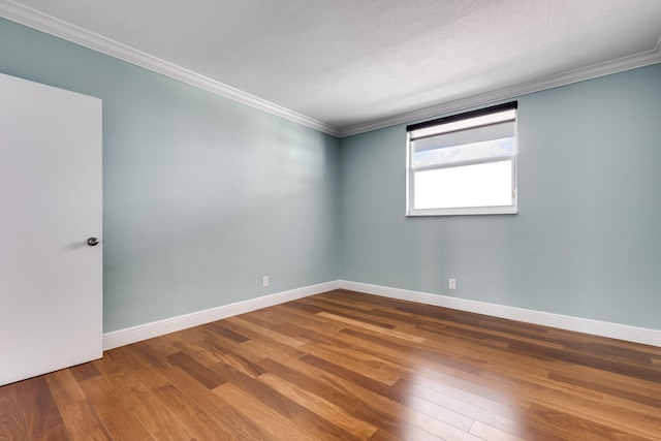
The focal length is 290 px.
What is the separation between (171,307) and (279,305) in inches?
50.4

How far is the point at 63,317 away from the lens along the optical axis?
2.07 m

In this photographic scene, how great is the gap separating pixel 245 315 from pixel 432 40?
320 centimetres

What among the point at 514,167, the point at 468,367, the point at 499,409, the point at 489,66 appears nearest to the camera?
the point at 499,409

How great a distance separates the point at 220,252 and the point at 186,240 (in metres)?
0.39

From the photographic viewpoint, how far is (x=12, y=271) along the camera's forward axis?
1.89m

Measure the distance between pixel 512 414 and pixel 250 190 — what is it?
305cm

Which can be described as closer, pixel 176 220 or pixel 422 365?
pixel 422 365

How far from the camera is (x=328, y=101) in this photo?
11.8 feet

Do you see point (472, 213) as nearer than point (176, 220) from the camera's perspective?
No

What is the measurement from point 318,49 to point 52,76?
2.03 metres

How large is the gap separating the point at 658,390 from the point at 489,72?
272 centimetres

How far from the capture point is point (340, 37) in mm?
2320

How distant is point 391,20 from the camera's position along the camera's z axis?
6.96 feet

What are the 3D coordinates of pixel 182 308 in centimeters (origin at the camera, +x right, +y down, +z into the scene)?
(-144, 85, 286)

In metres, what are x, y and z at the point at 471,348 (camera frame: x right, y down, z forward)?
(1.16, 1.05, 2.41)

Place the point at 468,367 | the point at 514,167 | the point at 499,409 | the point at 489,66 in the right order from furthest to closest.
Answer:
the point at 514,167 → the point at 489,66 → the point at 468,367 → the point at 499,409

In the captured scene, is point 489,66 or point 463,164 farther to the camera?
point 463,164

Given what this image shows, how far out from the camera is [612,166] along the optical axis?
8.76 ft

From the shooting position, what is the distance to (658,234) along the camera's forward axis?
97.7 inches

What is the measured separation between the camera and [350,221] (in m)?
4.62

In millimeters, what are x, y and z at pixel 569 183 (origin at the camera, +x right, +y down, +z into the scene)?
(2330, -362, 2865)

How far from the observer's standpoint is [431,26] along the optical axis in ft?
7.17
